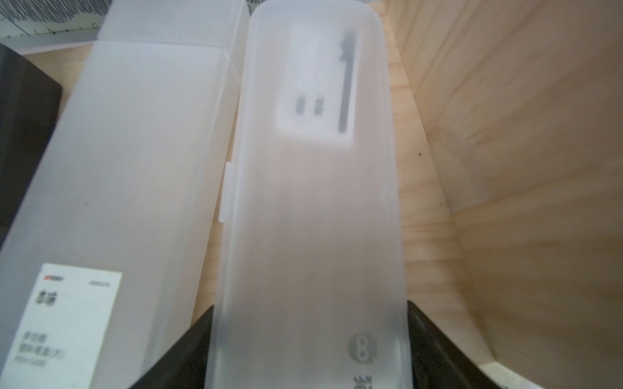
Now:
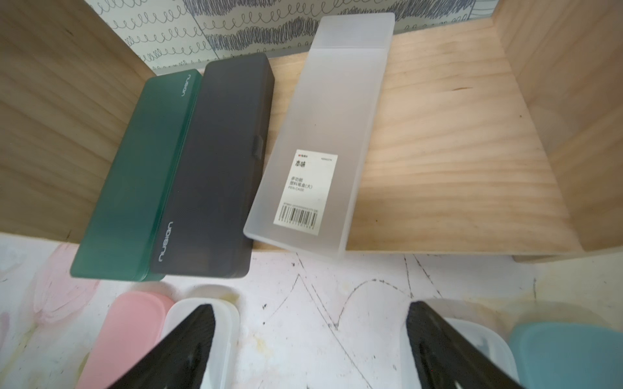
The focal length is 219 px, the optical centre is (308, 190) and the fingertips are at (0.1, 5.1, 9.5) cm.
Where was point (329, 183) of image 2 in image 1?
[100, 342]
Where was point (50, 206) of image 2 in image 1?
out of view
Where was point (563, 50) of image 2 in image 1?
[468, 67]
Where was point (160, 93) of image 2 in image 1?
out of view
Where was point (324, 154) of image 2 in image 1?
[97, 273]
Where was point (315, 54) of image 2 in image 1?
[102, 52]
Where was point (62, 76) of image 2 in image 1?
out of view
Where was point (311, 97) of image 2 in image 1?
[87, 141]
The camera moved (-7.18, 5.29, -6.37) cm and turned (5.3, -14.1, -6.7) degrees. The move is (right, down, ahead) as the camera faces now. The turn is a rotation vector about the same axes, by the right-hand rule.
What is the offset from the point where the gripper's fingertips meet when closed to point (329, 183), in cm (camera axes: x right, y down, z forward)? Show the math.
Match in image 1: (100, 342)
Lens distortion: small
With the camera's turn undone = (100, 342) rotated by (-5.3, 14.1, 6.7) degrees = (162, 322)
Disparity in x = 162 − 329 = -167 px
Pixels from centre = 162 − 308 = -146 px
Depth = (focal length × move right − pixels from centre × move ahead) ÷ disparity = (219 × (-7.18) − (-146) × (-6.37)) ÷ (-167) = (-1572.42 − 930.02) ÷ (-167) = -2502.44 ÷ (-167) = 15.0 cm
Right of the camera = (x − centre x) × depth ÷ focal length = (329 − 308) × 15.0 ÷ 219 = 1.4 cm
Down from the camera = (y − centre y) × depth ÷ focal length = (183 − 190) × 15.0 ÷ 219 = -0.5 cm
From the fingertips = (right, down, depth) − fingertips = (1.4, -0.5, 15.0) − (0.1, 5.1, 9.5) = (1.3, -5.6, 5.5) cm
Would closing now pinch that exact spot? no
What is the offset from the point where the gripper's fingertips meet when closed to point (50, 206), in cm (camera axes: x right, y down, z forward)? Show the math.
Match in image 1: out of view, so can't triangulate
Estimated depth ≈ 17.6 cm
Right of the camera ≈ -20.9 cm
Down from the camera ≈ 1.3 cm
From the fingertips = (right, down, depth) − fingertips = (-20.9, 1.3, 17.6) − (0.1, 5.1, 9.5) = (-21.0, -3.8, 8.1) cm
Would closing now pinch that exact spot? no
